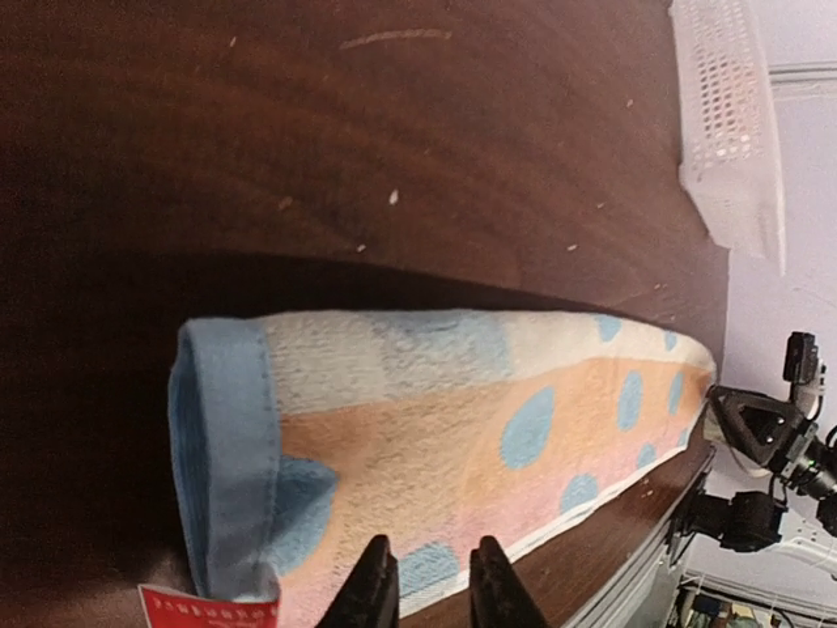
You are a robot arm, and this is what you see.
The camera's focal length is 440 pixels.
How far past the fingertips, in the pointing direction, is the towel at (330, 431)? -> Roughly 2cm ahead of the tips.
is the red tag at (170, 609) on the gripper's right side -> no
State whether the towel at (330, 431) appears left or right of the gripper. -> Pretty sure it's left.
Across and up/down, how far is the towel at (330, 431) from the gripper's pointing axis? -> You'd move 3cm to the left and 2cm up.
